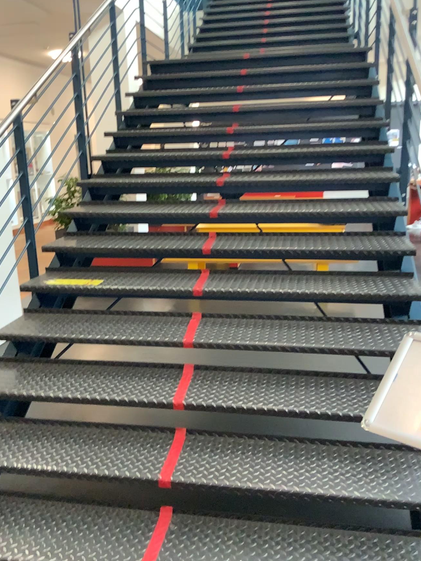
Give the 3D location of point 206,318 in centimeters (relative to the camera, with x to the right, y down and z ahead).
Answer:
(-2, 19, 265)

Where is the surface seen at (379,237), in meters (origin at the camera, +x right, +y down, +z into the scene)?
(0.94, -0.24, 2.87)

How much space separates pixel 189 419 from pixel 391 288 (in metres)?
1.22

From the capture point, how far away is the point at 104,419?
2.38m

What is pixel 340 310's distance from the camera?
102 inches

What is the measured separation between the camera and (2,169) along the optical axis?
4021mm

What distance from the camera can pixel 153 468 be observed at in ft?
6.77

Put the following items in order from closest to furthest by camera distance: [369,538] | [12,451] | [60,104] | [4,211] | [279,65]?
[369,538]
[12,451]
[60,104]
[4,211]
[279,65]

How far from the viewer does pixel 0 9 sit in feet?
15.3

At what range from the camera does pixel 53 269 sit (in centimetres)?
322

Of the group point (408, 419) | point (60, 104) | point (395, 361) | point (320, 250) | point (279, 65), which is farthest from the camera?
point (279, 65)

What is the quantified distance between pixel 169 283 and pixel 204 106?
206cm

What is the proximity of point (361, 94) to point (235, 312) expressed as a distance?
7.98ft

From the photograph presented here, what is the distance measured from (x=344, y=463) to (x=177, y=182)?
2.12 metres

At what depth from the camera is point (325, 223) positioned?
2963mm

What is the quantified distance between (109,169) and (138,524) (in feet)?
8.31

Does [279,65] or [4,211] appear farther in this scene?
[279,65]

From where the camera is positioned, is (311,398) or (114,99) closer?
(311,398)

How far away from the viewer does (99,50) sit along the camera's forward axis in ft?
13.4

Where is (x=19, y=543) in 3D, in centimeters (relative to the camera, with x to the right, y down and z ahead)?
(-70, 96, 191)

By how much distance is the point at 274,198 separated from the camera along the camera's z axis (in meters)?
3.18

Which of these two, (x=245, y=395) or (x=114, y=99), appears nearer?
(x=245, y=395)

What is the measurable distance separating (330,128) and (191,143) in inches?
41.9
